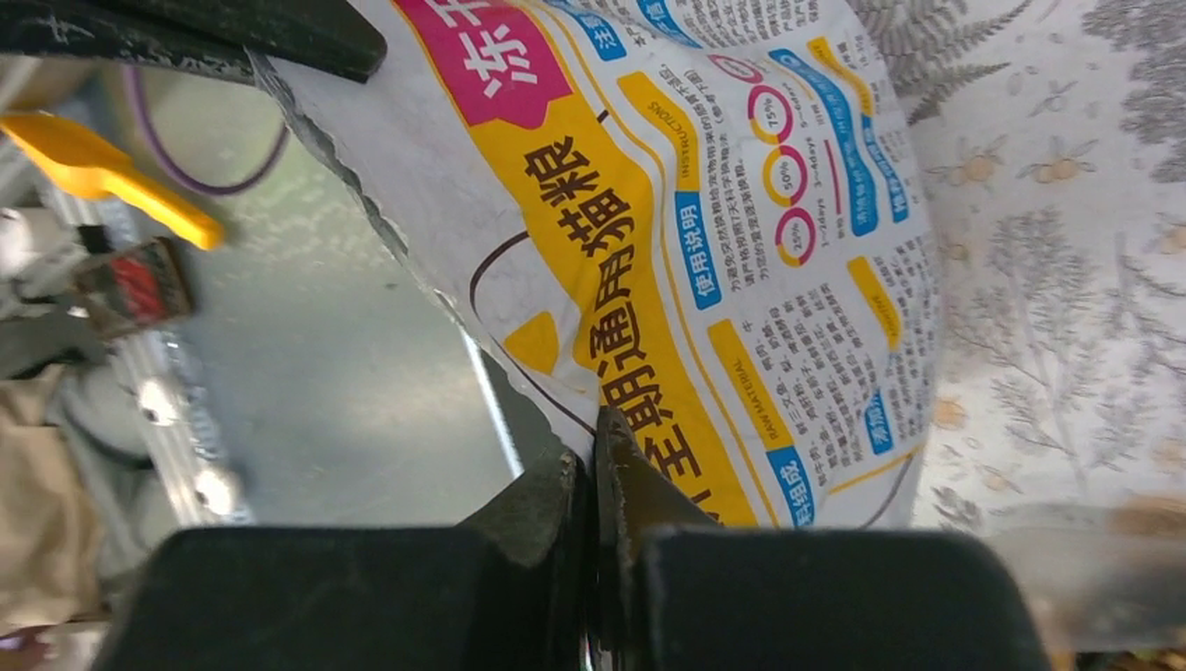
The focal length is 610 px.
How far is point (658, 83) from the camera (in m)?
0.167
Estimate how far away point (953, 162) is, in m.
0.313
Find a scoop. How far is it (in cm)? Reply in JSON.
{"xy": [93, 171], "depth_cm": 52.0}
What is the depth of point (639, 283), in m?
0.155
